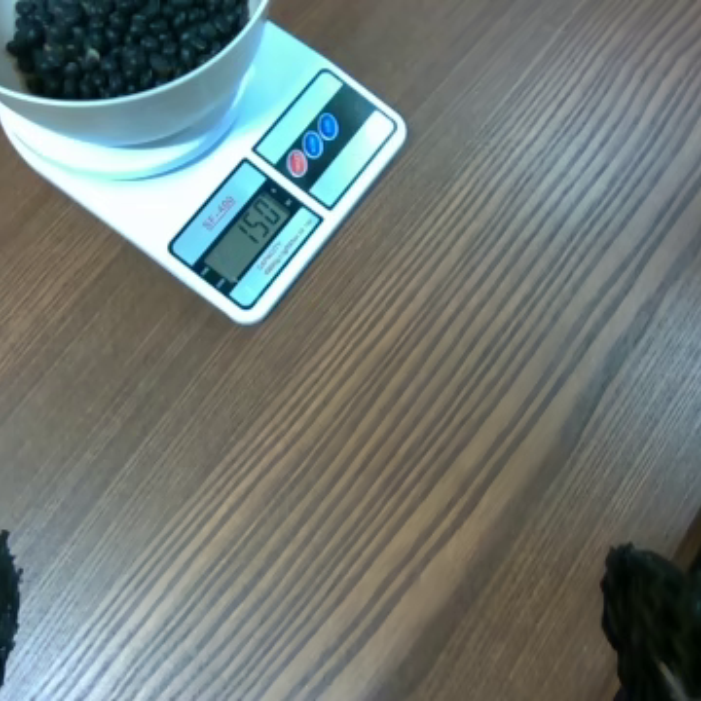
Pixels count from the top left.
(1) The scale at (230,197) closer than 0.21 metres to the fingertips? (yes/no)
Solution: No
